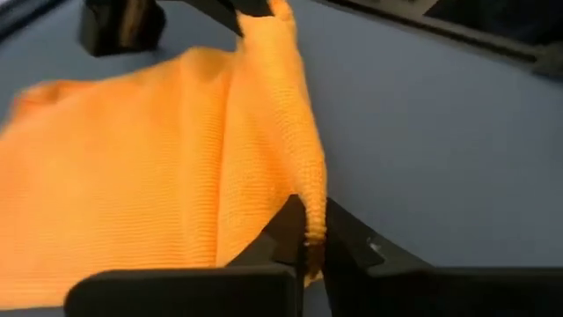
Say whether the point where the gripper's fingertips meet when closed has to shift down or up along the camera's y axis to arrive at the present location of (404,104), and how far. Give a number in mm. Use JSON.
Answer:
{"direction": "up", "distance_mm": 52}

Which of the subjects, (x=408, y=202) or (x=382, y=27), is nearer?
(x=408, y=202)

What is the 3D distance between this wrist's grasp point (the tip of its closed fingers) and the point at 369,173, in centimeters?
5.1

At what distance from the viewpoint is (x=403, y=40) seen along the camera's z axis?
190 millimetres

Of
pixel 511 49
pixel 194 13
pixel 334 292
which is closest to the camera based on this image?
pixel 334 292

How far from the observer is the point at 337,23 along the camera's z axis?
0.216 meters

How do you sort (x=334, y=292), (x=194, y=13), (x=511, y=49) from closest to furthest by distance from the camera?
(x=334, y=292)
(x=511, y=49)
(x=194, y=13)

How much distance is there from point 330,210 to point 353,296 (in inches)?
1.22

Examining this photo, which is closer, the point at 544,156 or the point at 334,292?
the point at 334,292

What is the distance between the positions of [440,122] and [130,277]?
0.159 m

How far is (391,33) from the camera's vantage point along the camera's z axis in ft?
0.642

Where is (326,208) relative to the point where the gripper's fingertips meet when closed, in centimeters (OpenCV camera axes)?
(0.4, -0.4, -1.7)

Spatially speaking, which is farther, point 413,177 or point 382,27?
point 382,27

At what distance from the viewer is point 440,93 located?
6.36 inches

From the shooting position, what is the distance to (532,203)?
0.393 feet

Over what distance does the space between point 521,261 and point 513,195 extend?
0.029 m

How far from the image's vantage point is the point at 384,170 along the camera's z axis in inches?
5.69

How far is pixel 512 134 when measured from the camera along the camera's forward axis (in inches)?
5.45

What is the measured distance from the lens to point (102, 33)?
0.619 ft

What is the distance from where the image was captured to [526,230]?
115 mm

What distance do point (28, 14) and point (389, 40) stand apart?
36.9 centimetres

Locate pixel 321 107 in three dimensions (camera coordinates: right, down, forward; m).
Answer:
(0.023, -0.033, 0.176)

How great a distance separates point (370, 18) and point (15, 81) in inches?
12.67

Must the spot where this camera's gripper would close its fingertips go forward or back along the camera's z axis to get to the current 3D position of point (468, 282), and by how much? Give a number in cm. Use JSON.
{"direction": "back", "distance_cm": 7.5}

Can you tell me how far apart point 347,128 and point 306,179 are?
0.241 ft

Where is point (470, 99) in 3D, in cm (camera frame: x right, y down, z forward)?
(10.2, -3.3, 15.5)

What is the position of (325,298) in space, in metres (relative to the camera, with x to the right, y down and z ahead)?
(0.017, 0.058, 0.119)
